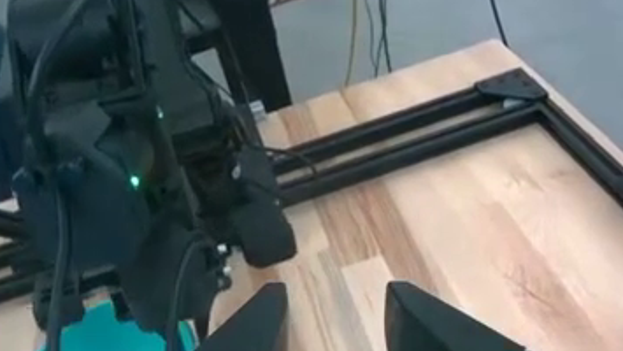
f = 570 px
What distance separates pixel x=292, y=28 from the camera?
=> 258.2 cm
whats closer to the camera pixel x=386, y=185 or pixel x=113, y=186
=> pixel x=113, y=186
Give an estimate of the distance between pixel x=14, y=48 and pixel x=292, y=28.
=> 236.8 cm
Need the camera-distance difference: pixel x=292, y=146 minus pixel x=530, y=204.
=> 12.3 cm
